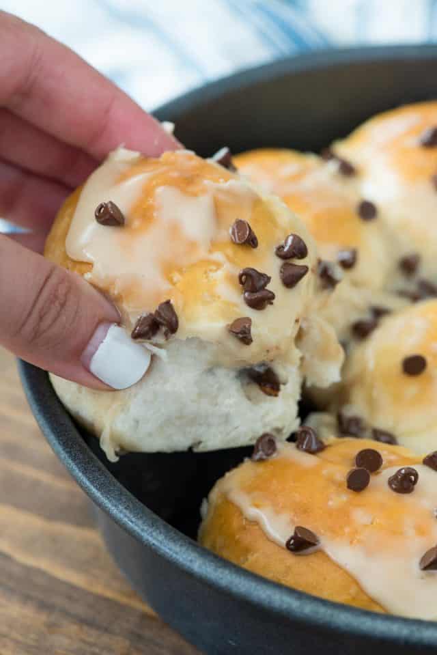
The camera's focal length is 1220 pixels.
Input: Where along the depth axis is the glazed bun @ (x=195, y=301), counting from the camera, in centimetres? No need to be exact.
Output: 28 cm
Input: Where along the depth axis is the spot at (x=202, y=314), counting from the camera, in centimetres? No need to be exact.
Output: 28 cm
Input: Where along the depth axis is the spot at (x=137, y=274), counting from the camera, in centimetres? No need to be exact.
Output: 28 cm
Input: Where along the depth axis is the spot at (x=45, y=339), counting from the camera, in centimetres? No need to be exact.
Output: 27 cm
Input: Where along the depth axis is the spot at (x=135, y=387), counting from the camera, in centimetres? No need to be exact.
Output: 29 cm
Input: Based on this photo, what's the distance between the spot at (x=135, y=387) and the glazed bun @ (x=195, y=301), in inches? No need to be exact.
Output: 1 in
